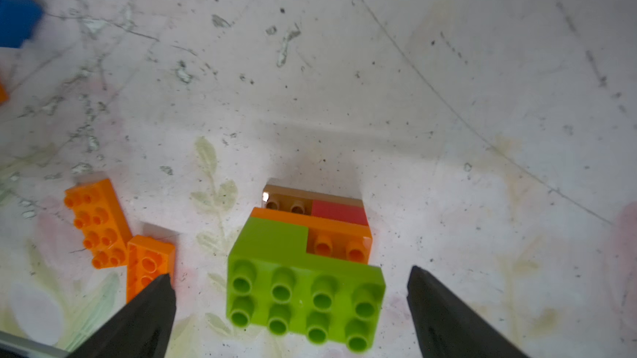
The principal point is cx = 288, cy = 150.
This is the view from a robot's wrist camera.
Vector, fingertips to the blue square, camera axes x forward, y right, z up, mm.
49, -168, 114

